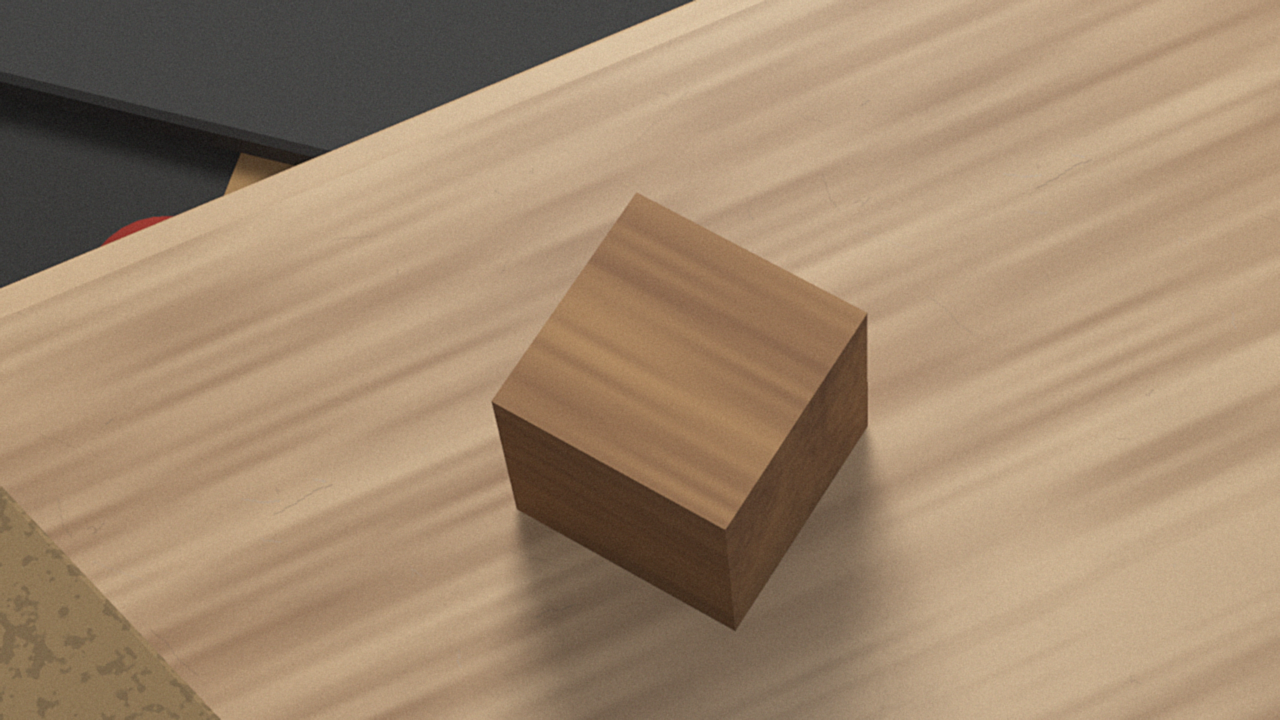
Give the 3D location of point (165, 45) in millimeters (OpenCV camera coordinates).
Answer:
(-128, -85, 936)

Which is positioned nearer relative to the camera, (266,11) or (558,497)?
(558,497)

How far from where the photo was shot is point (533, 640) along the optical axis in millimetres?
536

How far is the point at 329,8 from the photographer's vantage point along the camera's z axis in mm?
938

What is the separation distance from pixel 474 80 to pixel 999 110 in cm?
37.0

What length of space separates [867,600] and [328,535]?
8.5 cm

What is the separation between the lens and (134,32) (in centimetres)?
93.9

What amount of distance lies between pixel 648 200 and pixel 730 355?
29mm

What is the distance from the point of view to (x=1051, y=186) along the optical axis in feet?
1.854

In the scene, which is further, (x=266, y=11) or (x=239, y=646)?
(x=266, y=11)

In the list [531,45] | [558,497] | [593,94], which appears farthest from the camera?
[531,45]

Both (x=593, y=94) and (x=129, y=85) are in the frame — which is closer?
(x=593, y=94)

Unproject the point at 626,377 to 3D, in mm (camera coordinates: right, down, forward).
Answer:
(-2, 3, 510)

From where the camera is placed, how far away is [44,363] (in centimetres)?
56.2

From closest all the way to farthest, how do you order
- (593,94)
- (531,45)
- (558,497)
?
(558,497) < (593,94) < (531,45)

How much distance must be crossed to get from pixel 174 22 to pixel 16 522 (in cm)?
46.4

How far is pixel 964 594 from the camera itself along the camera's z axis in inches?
21.08

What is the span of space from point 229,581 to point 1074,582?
0.131 m

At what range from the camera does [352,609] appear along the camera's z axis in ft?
1.773

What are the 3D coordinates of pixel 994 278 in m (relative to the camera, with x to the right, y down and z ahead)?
(0.057, -0.013, 0.559)

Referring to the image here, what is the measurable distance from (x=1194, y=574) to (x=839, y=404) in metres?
0.062

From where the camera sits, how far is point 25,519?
491 millimetres

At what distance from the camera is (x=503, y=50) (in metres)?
0.929
